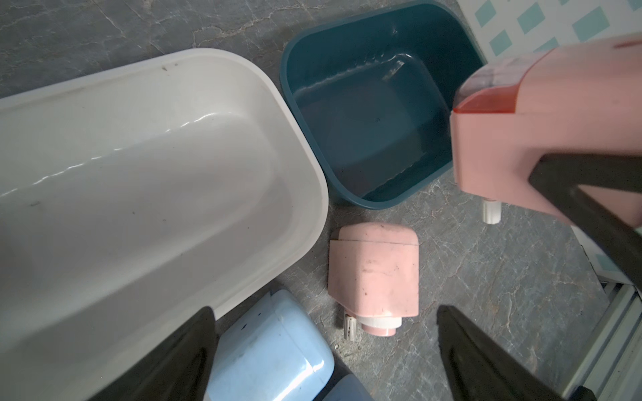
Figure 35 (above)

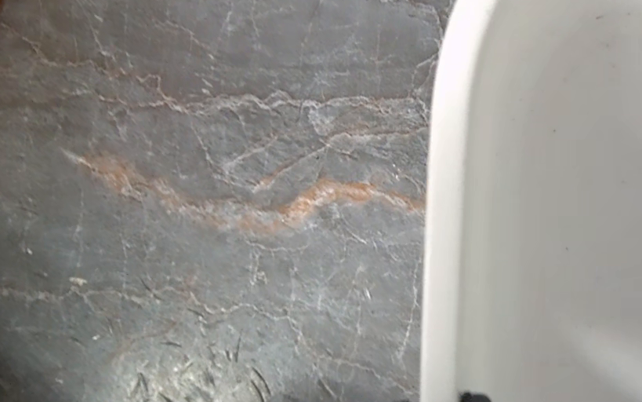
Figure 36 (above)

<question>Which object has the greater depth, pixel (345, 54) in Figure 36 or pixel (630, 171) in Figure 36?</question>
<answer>pixel (345, 54) in Figure 36</answer>
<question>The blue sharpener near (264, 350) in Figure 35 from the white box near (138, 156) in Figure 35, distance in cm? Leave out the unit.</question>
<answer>18.2</answer>
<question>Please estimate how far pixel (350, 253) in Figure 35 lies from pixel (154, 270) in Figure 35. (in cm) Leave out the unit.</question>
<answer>16.2</answer>
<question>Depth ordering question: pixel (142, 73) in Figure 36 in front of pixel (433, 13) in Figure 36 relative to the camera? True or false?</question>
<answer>false</answer>
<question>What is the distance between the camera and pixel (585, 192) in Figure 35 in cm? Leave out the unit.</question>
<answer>9.6</answer>
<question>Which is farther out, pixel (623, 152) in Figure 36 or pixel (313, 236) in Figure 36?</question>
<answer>pixel (313, 236) in Figure 36</answer>
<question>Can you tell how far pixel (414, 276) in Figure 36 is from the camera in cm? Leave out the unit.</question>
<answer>17.0</answer>
